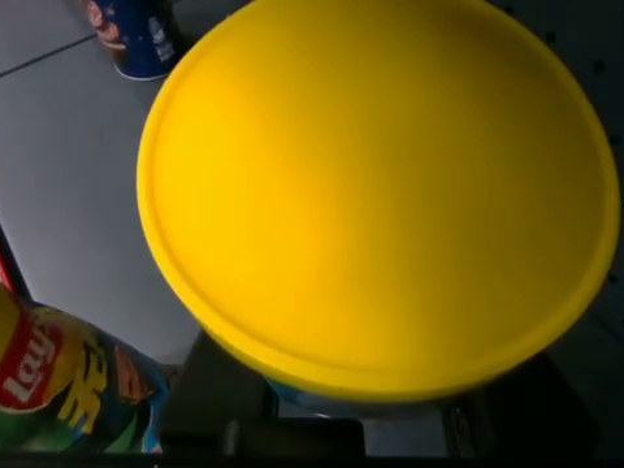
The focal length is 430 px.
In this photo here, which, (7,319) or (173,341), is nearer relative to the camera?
(7,319)

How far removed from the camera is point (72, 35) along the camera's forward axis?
0.431 metres

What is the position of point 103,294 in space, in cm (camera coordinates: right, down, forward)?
(-13.6, 4.0, 27.9)

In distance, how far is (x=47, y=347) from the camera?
0.116 m

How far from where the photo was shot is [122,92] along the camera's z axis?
0.382 meters

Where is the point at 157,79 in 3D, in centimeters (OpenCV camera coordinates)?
(-14.0, -13.8, 38.8)

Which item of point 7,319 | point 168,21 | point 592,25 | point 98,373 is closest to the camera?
point 7,319

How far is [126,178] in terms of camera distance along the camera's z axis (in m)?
0.330

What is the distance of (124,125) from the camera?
360mm

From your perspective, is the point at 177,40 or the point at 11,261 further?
the point at 177,40

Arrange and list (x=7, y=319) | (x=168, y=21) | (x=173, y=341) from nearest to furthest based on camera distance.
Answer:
(x=7, y=319) → (x=173, y=341) → (x=168, y=21)

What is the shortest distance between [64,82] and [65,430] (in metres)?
0.369

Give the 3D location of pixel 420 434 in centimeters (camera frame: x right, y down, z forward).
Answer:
(5.8, 10.8, 22.9)

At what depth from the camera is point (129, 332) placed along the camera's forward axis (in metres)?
0.266

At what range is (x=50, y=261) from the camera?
0.294 meters

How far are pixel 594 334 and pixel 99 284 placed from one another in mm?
311

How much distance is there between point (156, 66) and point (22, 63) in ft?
0.535

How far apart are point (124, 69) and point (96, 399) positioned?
0.306 metres

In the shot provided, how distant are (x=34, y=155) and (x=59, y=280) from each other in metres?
0.125

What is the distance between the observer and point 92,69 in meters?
0.401

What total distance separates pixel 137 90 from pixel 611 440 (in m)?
0.424

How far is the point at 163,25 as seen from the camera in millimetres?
332

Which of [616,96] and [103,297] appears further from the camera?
[103,297]
